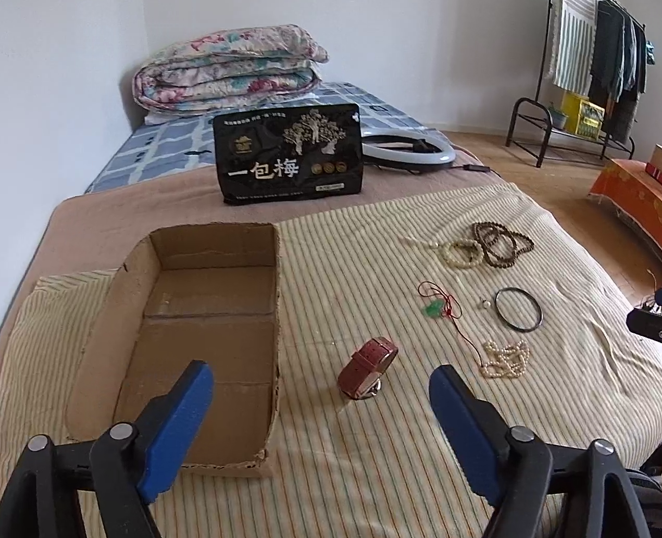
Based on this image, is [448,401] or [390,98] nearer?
[448,401]

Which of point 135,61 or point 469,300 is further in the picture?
point 135,61

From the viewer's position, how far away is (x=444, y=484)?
0.205 metres

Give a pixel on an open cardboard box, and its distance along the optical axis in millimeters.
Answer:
(192, 348), 292 millimeters

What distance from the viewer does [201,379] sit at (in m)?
0.099

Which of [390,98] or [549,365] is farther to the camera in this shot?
[390,98]

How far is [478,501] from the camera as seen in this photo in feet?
0.623

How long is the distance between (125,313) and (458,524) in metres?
0.368

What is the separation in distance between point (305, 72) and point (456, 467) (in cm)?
127.3

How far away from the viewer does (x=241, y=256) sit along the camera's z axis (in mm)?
372

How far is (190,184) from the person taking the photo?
0.560 metres

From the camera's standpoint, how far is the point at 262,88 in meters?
1.061

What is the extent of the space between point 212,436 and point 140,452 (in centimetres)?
19.9

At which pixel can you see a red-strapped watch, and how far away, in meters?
[367, 367], 0.236 meters

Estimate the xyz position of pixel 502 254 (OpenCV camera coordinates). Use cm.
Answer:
(24.9, -2.2, 42.0)

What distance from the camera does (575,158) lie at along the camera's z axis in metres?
1.860

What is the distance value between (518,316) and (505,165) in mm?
1562

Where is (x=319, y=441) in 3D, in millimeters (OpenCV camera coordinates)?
(-9, 142, 238)

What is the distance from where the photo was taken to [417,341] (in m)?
0.312
